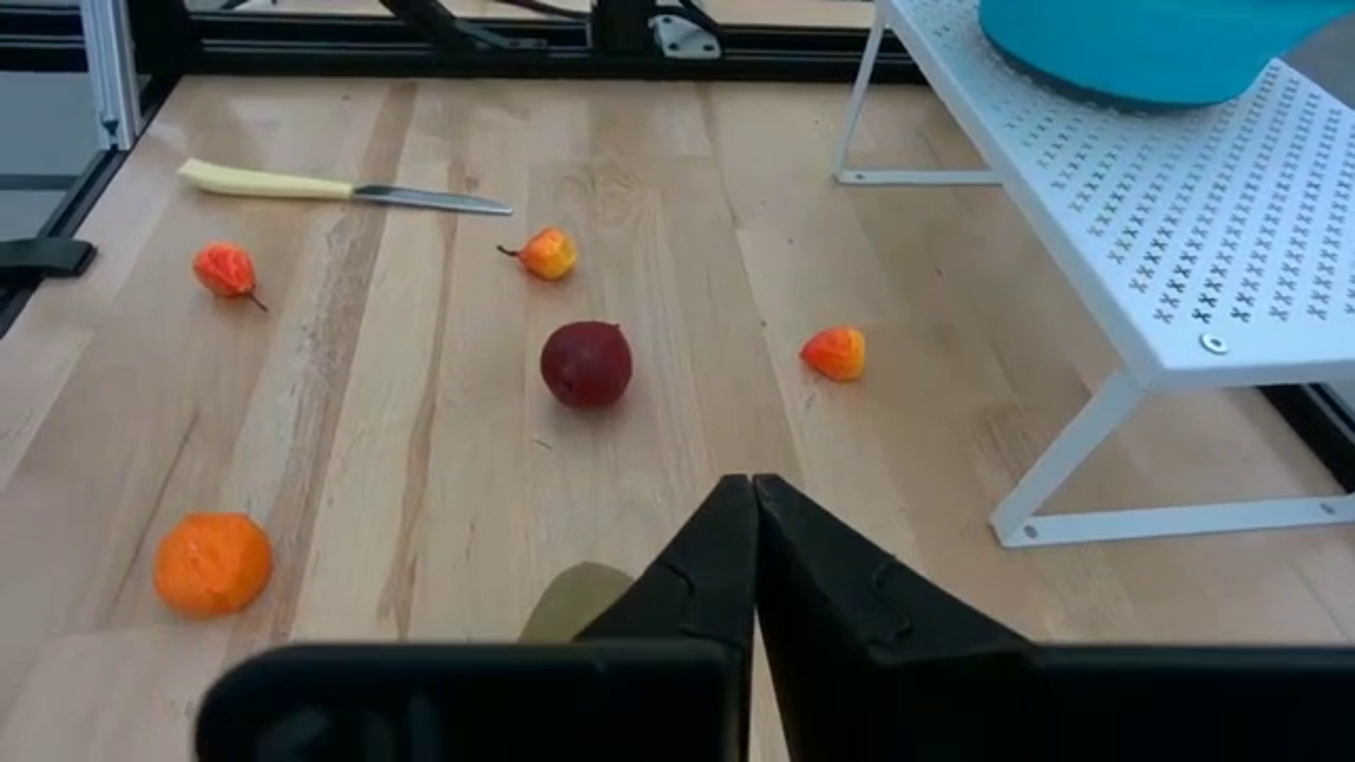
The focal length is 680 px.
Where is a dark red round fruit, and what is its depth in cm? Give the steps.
Pixel: (585, 352)
Edge pixels: (540, 365), (631, 365)
Apparent span = 631 - 540 = 91 px
Real span ≈ 4.6 cm
Distance = focal length * real span / apparent span = 680 * 4.6 / 91 = 34.4 cm
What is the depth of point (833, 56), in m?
0.62
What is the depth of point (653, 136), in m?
0.55
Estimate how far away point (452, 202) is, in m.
0.47
